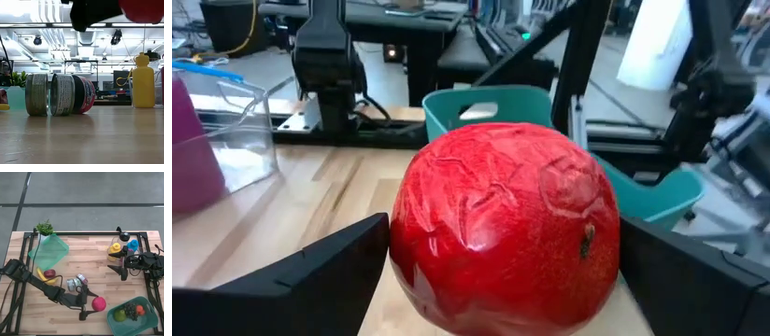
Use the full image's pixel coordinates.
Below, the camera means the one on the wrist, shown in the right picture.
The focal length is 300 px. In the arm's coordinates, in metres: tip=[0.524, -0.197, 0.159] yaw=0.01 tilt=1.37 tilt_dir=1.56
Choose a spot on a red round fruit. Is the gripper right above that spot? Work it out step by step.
Red round fruit: at (509, 224)
Where the gripper would land: (501, 223)
Gap right in the image ≈ -0.003 m
Gap up in the image ≈ -0.025 m
Image right, in the arm's axes = (cos(yaw), sin(yaw)) = (cos(0.01), sin(0.01)) = (1.000, 0.010)
Image up, in the arm's axes = (-sin(yaw), cos(yaw)) = (-0.010, 1.000)
Move = gap right · image right + gap up · image up = -0.003 · (1.000, 0.010) + (-0.025) · (-0.010, 1.000) = (-0.003, -0.025) m
Goal = tip + move = (0.524, -0.197) + (-0.003, -0.025) = (0.521, -0.222) m
Distance to move = √((-0.003)² + (-0.025)²) = 0.025 m
Lined up (within 0.02 m)? 0.025 ≥ 0.02, so no
